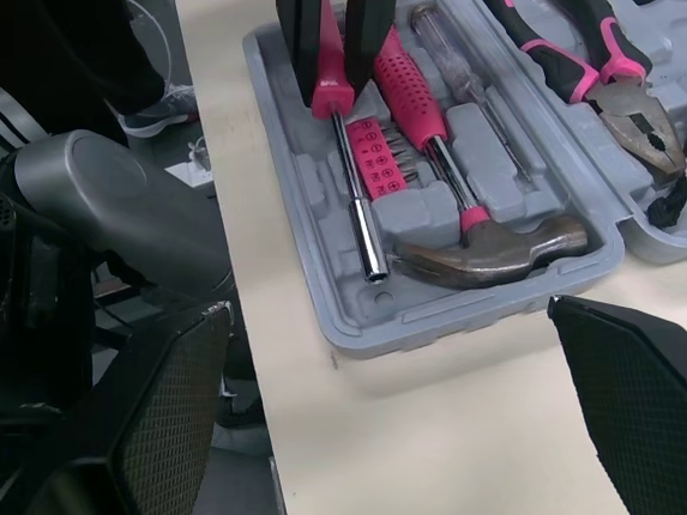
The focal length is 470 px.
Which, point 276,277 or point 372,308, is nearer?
point 372,308

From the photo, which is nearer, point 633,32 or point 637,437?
point 637,437

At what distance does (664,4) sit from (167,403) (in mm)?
319

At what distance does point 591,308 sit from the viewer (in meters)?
0.084

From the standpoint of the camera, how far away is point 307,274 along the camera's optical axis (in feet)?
0.608

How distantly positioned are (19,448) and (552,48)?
33.8 centimetres

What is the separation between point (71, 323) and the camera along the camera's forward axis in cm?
26.2

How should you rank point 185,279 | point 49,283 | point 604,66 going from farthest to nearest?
point 185,279 → point 49,283 → point 604,66

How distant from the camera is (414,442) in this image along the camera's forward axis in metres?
0.163

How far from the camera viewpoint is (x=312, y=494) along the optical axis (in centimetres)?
15.9

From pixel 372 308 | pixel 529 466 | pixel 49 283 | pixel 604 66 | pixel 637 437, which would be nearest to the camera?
pixel 637 437

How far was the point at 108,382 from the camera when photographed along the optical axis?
66mm

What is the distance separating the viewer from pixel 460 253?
18.4cm

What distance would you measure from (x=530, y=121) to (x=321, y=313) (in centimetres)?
13.0

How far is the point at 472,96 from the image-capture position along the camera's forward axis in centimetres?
23.2

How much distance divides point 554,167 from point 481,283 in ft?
0.212

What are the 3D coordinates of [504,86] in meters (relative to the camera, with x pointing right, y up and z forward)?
(0.077, 0.082, 0.227)

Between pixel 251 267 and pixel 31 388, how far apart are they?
13.3 cm

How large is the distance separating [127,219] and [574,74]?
29.7cm

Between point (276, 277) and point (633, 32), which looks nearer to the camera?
point (276, 277)

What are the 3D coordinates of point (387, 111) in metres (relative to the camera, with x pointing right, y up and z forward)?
(0.022, 0.071, 0.232)

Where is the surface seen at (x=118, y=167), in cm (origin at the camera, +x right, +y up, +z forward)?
(-16.8, 6.7, 35.4)

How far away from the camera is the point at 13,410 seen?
22.8 centimetres
